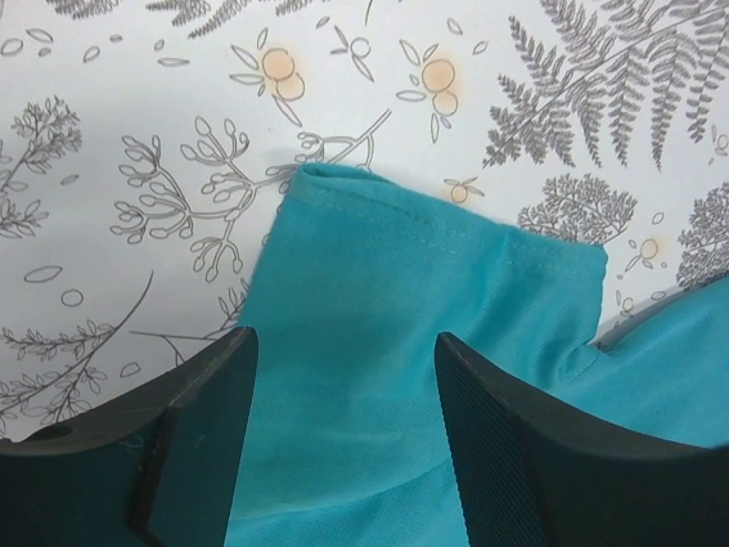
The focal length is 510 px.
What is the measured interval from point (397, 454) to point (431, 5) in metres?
0.16

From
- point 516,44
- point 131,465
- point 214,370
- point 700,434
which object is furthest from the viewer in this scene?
point 700,434

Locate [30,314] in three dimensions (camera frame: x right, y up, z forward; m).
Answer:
(-0.108, -0.013, 0.157)

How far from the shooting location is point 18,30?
14.4 cm

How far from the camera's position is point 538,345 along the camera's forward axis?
19.8 cm

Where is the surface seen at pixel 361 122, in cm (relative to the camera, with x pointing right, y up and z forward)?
(-0.1, 5.3, 17.8)

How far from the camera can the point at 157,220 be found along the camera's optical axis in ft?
0.54

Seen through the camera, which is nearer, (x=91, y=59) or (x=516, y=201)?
(x=91, y=59)

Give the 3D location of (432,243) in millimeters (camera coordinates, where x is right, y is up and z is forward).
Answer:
(24, 10, 180)

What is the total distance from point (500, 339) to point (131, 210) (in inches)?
5.50

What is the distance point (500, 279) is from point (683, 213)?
0.10 metres

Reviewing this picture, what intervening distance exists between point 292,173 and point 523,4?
0.350ft

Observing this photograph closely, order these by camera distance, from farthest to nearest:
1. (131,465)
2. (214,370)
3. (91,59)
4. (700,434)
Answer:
(700,434), (91,59), (214,370), (131,465)

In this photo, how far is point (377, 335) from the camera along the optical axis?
18.2 centimetres

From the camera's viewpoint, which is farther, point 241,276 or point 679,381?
point 679,381

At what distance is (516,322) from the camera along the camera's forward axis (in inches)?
7.64

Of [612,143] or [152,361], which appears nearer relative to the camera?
[152,361]

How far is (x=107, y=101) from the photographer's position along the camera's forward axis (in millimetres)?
154

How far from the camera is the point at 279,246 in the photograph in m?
0.17

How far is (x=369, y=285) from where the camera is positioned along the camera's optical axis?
18.0cm

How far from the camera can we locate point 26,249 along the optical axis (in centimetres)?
15.3

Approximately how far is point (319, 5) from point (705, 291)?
204mm

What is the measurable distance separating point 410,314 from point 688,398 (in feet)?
0.48
